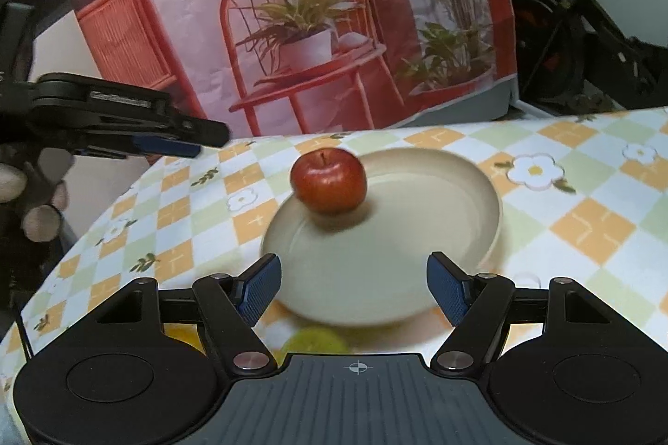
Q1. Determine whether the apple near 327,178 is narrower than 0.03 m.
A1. no

